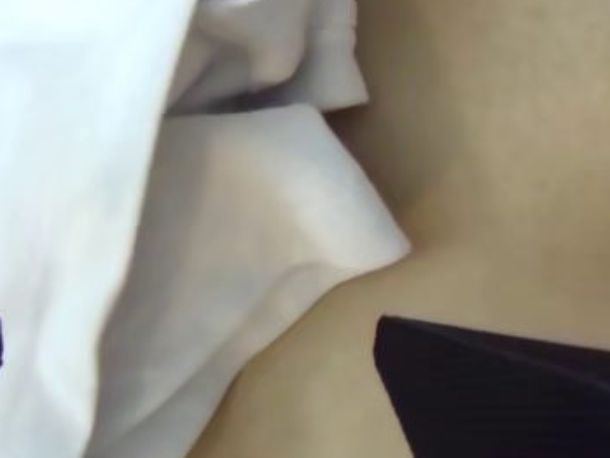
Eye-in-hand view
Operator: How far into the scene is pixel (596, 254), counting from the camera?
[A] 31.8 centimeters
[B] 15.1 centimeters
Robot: [B] 15.1 centimeters
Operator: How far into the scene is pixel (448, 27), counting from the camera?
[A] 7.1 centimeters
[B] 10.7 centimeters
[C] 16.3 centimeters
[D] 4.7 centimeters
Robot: [C] 16.3 centimeters
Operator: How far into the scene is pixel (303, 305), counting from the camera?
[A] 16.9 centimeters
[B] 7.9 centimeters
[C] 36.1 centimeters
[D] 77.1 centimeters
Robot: [A] 16.9 centimeters
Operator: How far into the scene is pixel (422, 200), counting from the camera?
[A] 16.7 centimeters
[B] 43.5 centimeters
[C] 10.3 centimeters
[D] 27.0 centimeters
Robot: [A] 16.7 centimeters
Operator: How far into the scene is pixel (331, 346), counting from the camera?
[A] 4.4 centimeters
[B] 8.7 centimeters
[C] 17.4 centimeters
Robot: [C] 17.4 centimeters
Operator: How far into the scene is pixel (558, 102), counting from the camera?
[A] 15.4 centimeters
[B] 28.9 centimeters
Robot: [A] 15.4 centimeters
